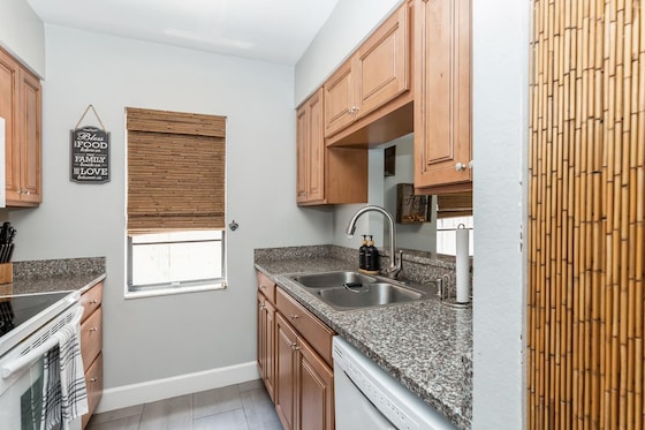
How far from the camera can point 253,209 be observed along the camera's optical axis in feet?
9.38

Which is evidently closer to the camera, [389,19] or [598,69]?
[598,69]

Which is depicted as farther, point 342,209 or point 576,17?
point 342,209

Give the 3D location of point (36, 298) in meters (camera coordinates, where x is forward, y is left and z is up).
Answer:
(1.77, 1.48, -0.43)

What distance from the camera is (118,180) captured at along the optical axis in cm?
251

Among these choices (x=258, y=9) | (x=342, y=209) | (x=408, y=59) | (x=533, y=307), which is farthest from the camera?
(x=342, y=209)

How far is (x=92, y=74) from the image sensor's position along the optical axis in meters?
2.44

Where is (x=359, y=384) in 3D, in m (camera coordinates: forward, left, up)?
(1.03, -0.12, -0.52)

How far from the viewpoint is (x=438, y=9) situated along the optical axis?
3.98 feet

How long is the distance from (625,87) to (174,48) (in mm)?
2944

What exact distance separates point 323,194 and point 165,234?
1361 millimetres

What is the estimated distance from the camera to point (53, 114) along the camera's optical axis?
7.77 ft

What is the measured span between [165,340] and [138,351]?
0.18 meters

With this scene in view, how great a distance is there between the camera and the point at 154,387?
254 centimetres

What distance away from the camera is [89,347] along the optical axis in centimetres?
212

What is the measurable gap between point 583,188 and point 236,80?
281 cm

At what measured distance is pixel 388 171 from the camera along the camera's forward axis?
245 centimetres

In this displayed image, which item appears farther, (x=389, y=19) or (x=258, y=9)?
(x=258, y=9)

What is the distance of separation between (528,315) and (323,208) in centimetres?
259

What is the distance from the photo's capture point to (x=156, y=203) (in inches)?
101

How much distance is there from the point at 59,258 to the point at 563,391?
2902 mm

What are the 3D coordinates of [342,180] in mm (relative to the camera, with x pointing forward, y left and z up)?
(2429, -153, 258)

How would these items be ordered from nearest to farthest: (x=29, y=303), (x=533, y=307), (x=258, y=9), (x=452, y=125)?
(x=533, y=307), (x=452, y=125), (x=29, y=303), (x=258, y=9)
